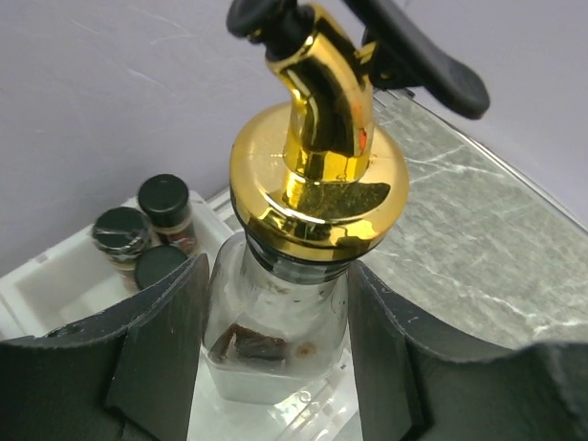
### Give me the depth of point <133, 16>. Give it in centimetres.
approx. 23.8 centimetres

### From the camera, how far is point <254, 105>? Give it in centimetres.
approx. 40.2 centimetres

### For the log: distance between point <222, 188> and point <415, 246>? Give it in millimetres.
approx. 242 millimetres

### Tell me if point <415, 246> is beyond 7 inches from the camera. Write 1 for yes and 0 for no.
1

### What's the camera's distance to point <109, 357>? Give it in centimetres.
approx. 6.4 centimetres

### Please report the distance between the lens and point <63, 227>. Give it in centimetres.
approx. 32.6 centimetres

